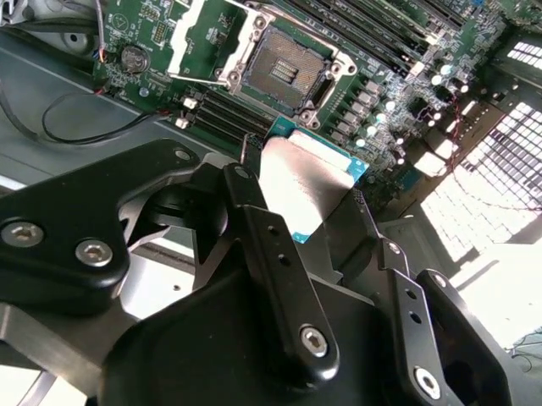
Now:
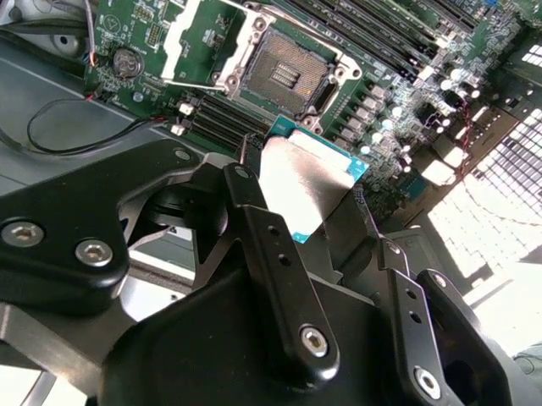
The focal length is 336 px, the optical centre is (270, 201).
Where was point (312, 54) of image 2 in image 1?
[309, 51]
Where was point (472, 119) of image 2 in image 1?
[462, 113]
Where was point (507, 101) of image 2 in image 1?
[495, 95]
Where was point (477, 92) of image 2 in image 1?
[466, 87]
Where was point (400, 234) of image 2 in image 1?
[393, 223]
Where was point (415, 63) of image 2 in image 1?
[407, 59]
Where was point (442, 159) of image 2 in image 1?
[434, 151]
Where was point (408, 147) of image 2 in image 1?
[401, 140]
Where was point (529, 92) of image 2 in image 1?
[515, 87]
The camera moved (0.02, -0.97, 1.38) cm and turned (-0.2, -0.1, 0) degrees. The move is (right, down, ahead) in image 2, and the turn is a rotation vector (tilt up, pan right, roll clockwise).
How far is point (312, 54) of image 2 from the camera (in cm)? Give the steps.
Same point in image 1: (309, 51)
Lens distortion: small
Without the rotation = (309, 51) rotated by (0.2, 0.1, 0) degrees = (310, 50)
Disparity in y = 50 − 54 = -4 px, too small to triangulate
Depth ≈ 25.3 cm
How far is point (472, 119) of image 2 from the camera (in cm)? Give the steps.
Same point in image 1: (462, 113)
Lens distortion: small
Without the rotation = (462, 113) rotated by (0.2, 0.1, 0) degrees = (463, 112)
Disparity in x = 463 − 472 = -9 px, too small to triangulate
Depth ≈ 26.9 cm
